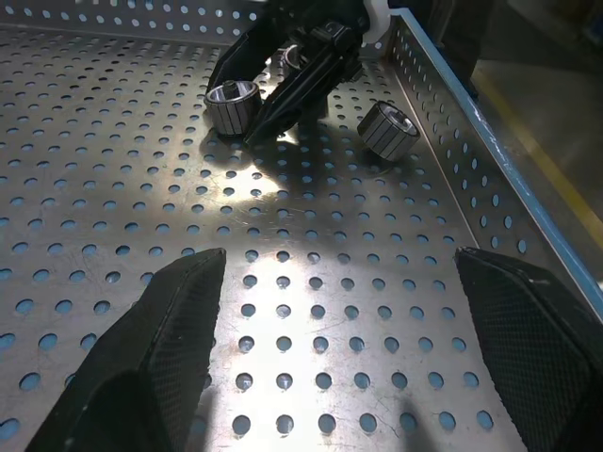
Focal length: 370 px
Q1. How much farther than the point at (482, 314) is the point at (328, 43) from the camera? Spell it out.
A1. thirteen centimetres

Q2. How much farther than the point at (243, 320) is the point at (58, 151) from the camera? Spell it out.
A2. six centimetres

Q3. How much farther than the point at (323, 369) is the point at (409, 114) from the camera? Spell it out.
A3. fifteen centimetres

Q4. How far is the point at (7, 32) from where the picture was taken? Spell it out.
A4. thirty-one centimetres

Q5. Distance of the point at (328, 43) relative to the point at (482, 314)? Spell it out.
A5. eighteen centimetres

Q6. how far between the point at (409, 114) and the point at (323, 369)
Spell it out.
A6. twenty-two centimetres

